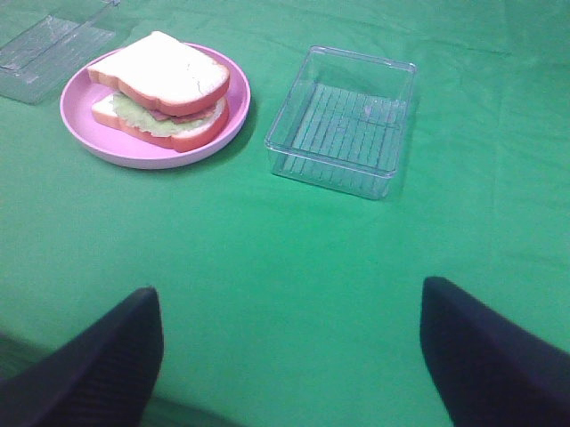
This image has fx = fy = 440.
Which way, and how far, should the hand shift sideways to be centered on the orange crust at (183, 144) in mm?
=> left 101
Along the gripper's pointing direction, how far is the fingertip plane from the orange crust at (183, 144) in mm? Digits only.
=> 365
